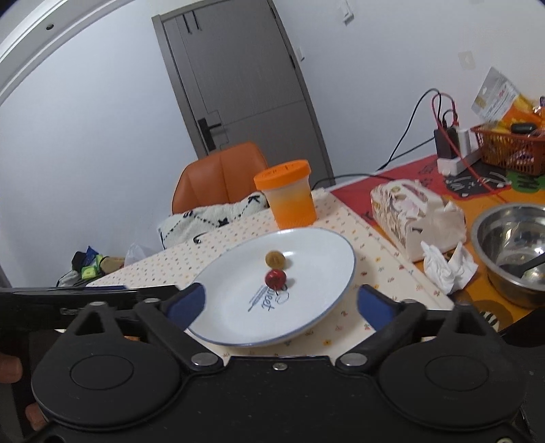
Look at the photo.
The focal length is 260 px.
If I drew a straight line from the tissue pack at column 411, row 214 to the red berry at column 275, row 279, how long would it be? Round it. 0.17 meters
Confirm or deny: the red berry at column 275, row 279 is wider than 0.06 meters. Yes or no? No
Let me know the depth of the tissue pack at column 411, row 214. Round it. 0.26 meters
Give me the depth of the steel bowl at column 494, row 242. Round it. 0.20 meters
